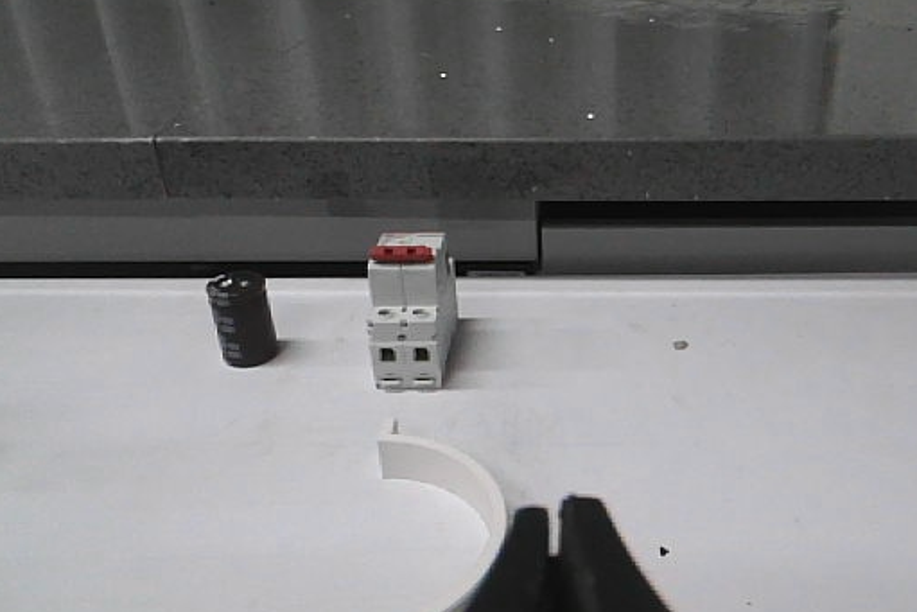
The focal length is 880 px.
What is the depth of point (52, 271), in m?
0.606
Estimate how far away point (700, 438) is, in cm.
42.9
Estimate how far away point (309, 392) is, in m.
0.472
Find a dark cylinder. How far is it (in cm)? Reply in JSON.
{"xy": [237, 297], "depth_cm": 47.0}
